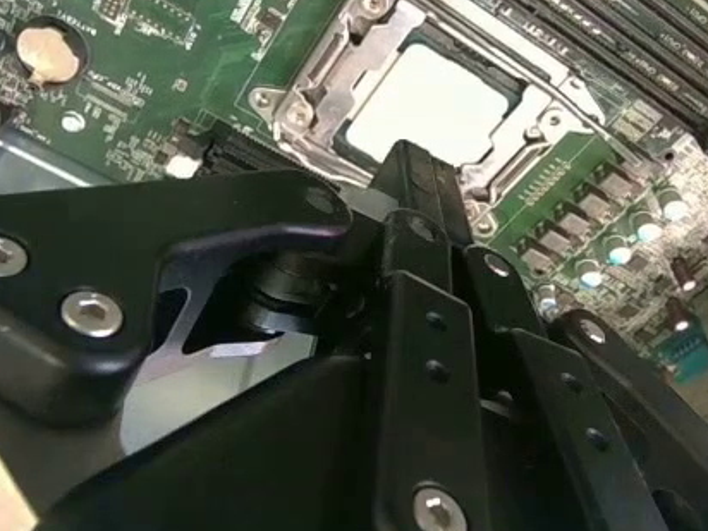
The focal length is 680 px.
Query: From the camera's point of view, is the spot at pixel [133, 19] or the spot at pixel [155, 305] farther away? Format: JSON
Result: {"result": "spot at pixel [133, 19]"}
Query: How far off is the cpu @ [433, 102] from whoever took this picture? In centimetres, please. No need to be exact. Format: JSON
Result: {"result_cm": 22}
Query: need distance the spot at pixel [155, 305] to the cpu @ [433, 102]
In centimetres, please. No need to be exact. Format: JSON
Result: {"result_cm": 16}
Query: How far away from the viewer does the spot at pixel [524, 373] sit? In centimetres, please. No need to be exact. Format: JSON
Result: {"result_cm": 9}
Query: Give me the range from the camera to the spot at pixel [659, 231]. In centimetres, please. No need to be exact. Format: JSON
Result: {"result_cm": 24}
